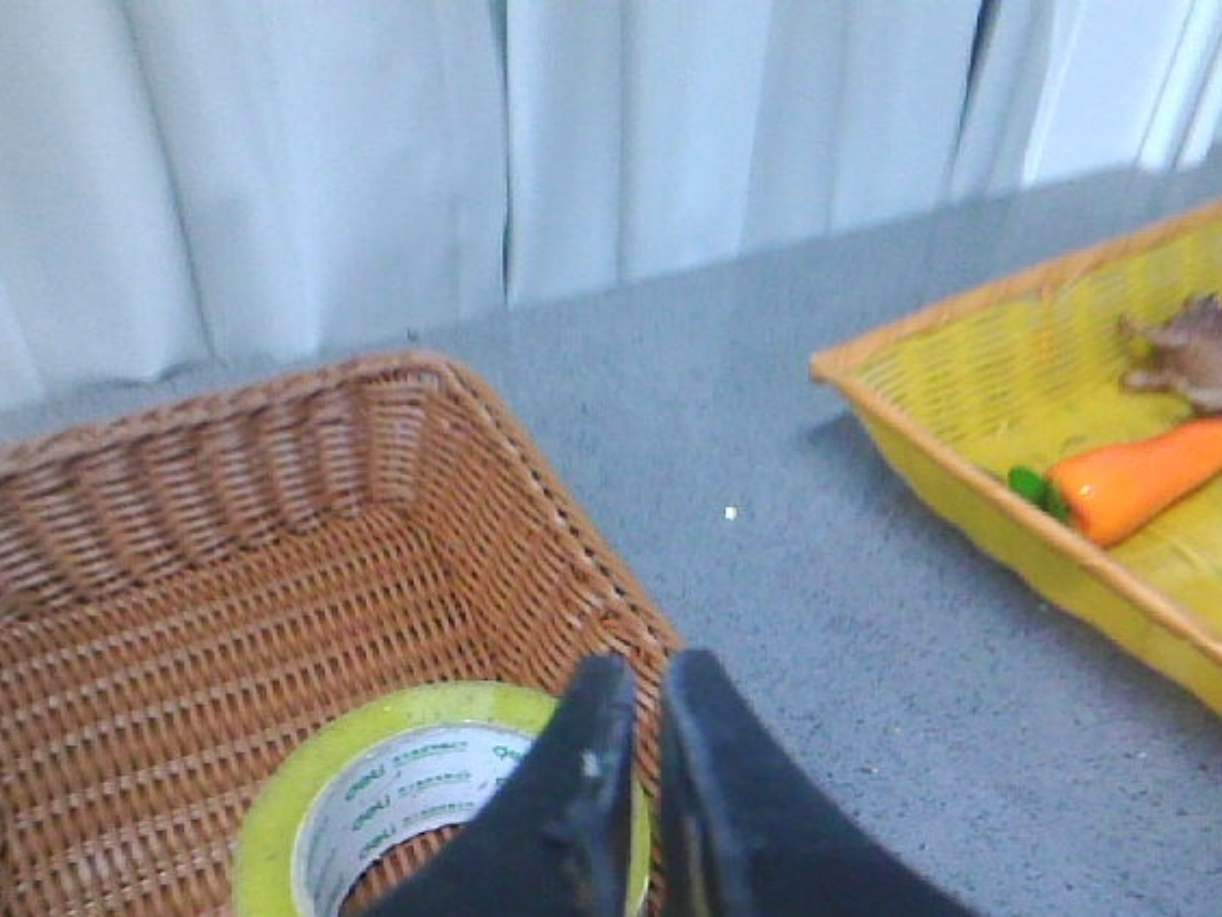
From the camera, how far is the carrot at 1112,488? Around 45 cm
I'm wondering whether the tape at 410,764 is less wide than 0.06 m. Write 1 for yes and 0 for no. 1
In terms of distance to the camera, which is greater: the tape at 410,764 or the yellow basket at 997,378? The yellow basket
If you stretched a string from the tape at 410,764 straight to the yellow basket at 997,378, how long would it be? Around 35 cm
